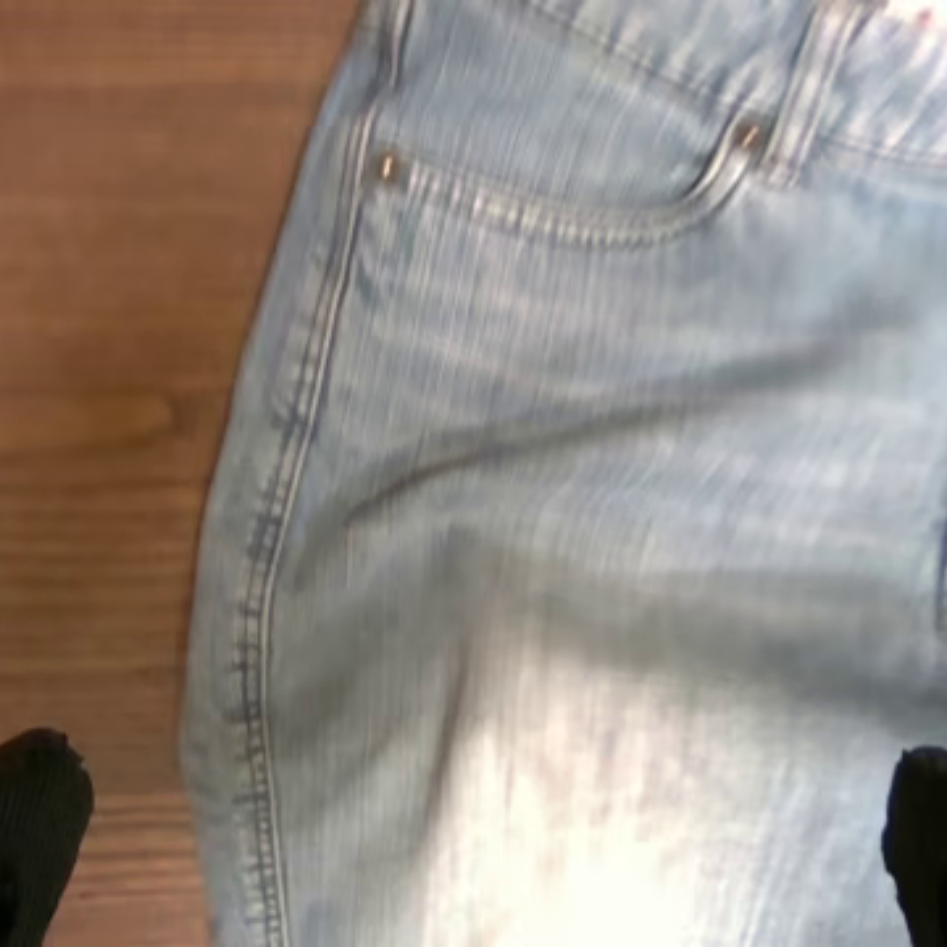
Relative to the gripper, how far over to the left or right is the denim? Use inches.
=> Right by 3.7 inches
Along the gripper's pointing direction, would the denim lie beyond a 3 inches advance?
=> Yes
